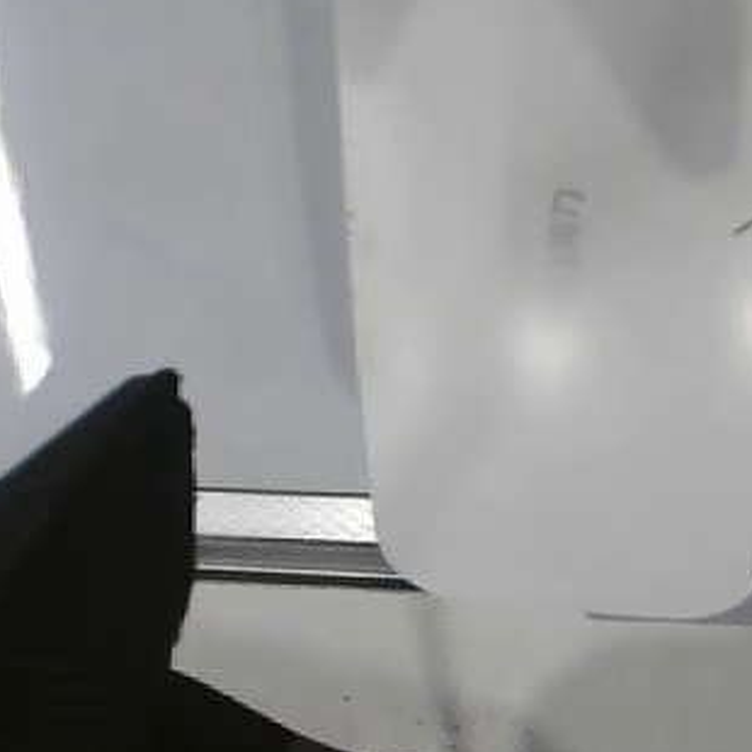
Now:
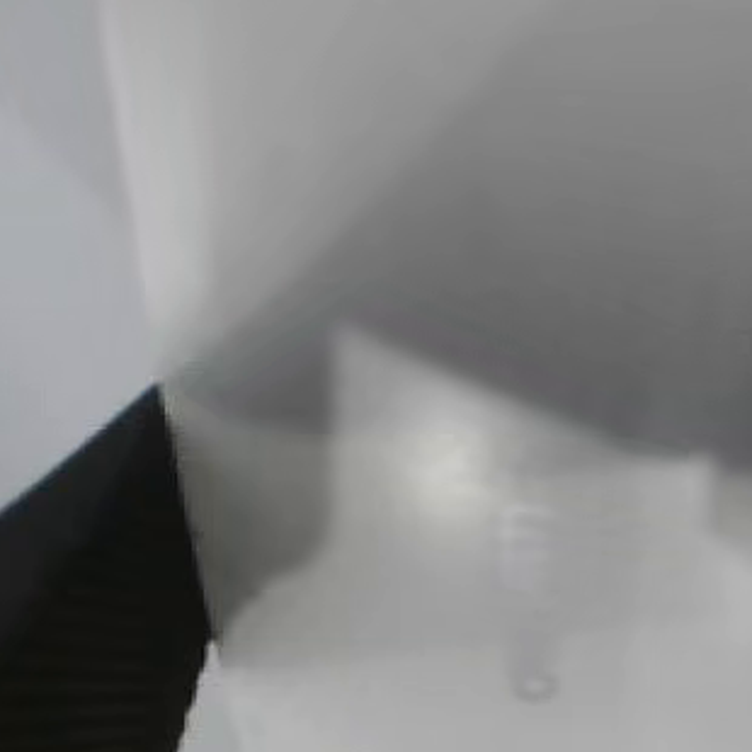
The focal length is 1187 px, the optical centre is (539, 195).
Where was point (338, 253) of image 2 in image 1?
out of view
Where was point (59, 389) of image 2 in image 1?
out of view
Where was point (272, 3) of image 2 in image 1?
out of view
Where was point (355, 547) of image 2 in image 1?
out of view
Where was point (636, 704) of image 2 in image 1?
out of view
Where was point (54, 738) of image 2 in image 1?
on the gripper
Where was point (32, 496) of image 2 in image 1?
on the gripper
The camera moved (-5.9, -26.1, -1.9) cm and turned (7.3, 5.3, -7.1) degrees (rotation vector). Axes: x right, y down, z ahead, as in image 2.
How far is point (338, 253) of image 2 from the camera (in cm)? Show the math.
Match in image 1: out of view, so can't triangulate
Depth by eye ~ 9.6 cm
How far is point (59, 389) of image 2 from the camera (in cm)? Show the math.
Match in image 1: out of view, so can't triangulate
Depth by eye ~ 15.2 cm
